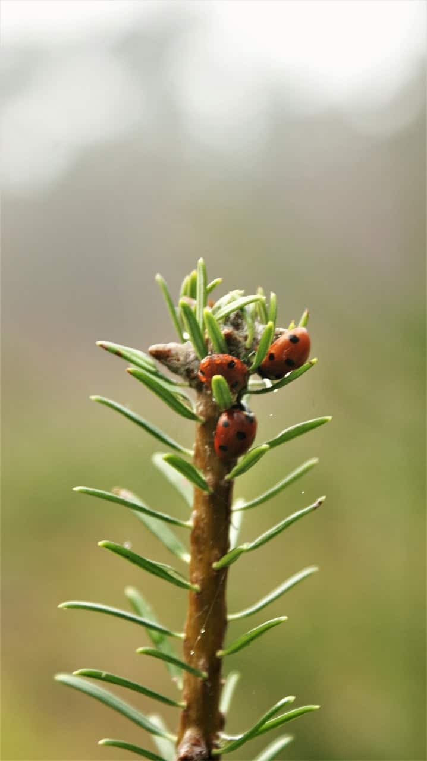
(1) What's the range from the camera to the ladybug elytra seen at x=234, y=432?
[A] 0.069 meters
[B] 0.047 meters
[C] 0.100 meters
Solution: C
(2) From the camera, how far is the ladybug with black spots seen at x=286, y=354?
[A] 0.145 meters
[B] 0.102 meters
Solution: B
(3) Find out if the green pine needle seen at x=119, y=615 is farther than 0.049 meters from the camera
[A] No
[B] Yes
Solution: B
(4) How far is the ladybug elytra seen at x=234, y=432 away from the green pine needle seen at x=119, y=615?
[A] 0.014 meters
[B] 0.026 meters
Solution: B
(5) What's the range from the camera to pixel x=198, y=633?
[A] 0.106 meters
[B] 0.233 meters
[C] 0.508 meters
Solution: A
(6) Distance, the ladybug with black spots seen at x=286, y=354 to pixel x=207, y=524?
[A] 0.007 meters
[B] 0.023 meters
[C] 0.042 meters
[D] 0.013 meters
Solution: B
